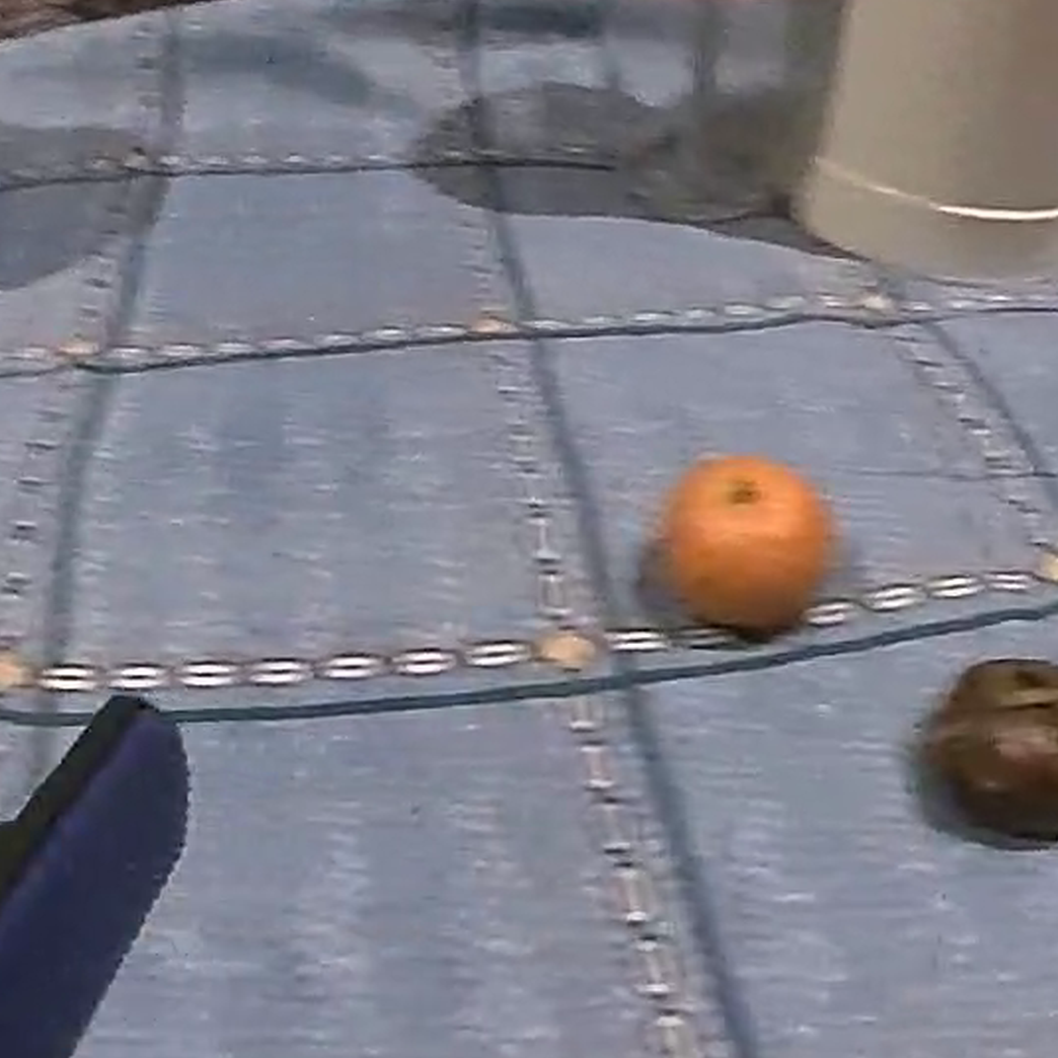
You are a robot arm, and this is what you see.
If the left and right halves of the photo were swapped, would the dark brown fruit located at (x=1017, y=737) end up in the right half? no
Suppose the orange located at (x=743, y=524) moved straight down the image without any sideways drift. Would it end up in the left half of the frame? no
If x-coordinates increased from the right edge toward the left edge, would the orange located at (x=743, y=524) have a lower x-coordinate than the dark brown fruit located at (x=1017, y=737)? no
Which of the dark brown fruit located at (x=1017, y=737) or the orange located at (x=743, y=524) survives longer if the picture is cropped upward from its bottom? the orange
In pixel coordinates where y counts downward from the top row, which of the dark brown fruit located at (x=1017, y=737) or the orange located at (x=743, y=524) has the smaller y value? the orange
